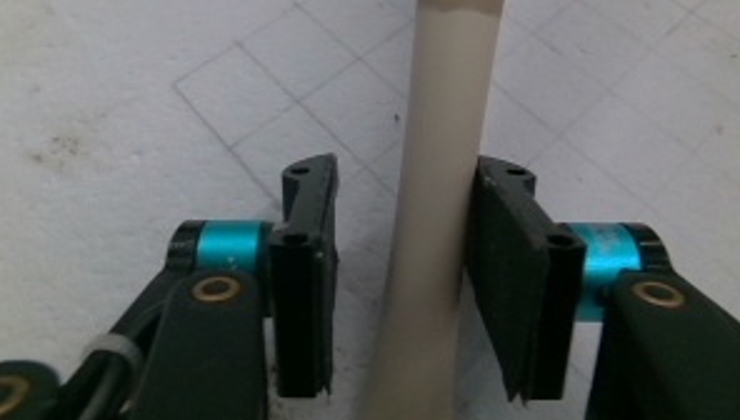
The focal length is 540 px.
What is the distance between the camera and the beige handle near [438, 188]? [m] 0.093 m.
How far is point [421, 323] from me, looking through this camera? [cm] 8.9 cm.
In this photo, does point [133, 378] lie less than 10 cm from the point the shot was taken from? Yes.
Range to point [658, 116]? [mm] 131 mm.
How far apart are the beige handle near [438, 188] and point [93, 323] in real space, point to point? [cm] 7.0 cm.
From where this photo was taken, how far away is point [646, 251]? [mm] 79 mm.
